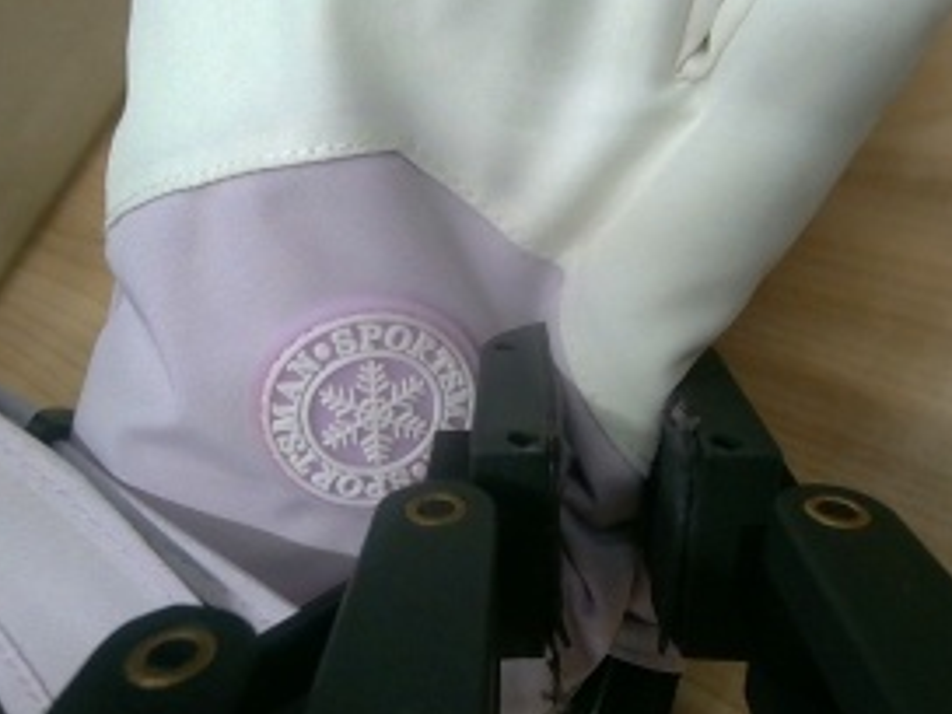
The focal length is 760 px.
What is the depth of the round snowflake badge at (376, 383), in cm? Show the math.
True size ~ 2.4 cm
Edge pixels: (295, 478), (425, 327)
Size in the image = sqrt((425 - 295)**2 + (478 - 327)**2) = 199 px
Depth = focal length * true size / size in the image = 760 * 2.4 / 199 = 9.2 cm
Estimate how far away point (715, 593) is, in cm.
7.9
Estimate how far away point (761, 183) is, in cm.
8.0
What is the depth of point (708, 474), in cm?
7.6
